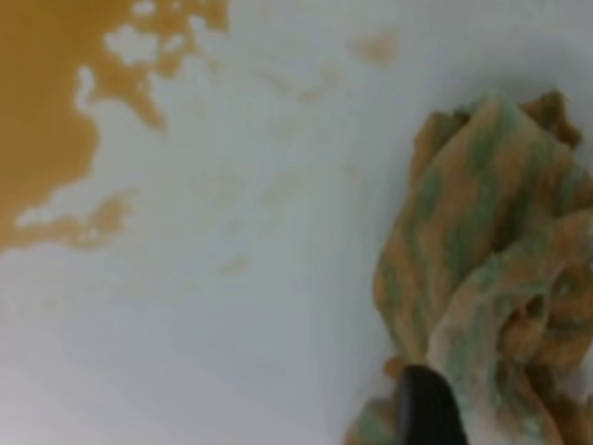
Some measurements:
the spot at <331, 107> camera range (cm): 21.6
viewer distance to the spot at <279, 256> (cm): 21.9
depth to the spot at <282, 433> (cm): 22.1
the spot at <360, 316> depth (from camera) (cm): 21.9
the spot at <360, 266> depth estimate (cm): 21.8
